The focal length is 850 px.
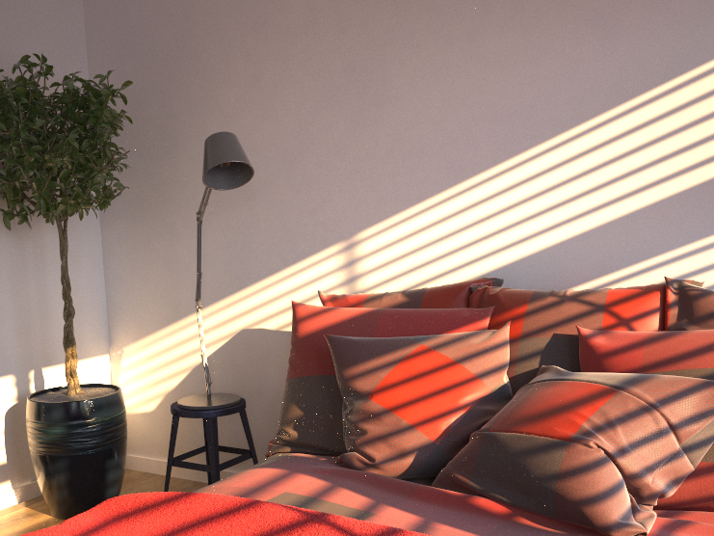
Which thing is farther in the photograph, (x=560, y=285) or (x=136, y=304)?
(x=136, y=304)

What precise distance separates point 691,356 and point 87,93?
280 cm

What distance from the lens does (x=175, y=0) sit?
4003mm

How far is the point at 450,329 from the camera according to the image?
2.92m

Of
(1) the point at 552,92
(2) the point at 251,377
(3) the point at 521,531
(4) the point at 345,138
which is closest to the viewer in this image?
(3) the point at 521,531

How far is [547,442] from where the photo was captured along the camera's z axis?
2.13 metres

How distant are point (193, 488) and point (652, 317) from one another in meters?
2.35

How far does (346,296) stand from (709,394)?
1.53 meters

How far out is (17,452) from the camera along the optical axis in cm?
391

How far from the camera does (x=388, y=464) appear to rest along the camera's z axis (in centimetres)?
248

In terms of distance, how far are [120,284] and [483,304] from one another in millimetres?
2101

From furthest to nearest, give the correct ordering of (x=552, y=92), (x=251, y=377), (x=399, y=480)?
(x=251, y=377) → (x=552, y=92) → (x=399, y=480)

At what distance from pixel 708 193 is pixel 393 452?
1.37 metres

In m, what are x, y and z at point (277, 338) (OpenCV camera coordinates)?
(-0.36, 0.32, 3.85)

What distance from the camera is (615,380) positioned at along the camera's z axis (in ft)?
7.48

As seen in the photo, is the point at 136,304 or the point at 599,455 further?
the point at 136,304

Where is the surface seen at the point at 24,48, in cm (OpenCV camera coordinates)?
(-156, -103, 400)

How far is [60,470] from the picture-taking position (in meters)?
3.58

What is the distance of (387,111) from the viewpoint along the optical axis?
3.49 meters

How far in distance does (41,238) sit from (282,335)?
50.8 inches

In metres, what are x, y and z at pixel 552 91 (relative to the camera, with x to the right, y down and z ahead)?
(0.70, -0.63, 3.15)

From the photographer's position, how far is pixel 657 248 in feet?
9.84

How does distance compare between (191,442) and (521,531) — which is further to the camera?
(191,442)
